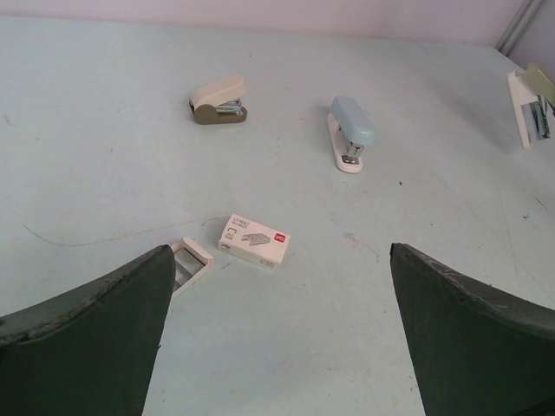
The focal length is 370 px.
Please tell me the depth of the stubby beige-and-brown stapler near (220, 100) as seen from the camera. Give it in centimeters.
41.6
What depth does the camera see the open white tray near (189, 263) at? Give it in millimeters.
295
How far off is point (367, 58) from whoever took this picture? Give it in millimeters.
644
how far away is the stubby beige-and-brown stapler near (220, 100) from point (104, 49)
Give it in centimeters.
20.2
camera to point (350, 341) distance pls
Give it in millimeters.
285
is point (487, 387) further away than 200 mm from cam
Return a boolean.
false
